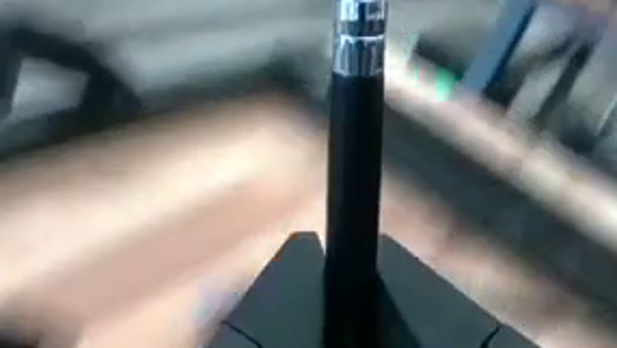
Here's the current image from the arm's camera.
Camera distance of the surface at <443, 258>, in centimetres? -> Close to 40.3 centimetres.
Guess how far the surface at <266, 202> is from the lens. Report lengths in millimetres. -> 387 millimetres from the camera.
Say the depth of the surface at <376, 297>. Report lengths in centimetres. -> Roughly 8.7 centimetres.
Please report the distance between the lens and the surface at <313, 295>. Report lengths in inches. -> I'd estimate 3.3 inches.
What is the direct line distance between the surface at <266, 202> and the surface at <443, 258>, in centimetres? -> About 10.6 centimetres.
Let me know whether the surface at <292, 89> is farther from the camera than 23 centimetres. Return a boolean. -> true
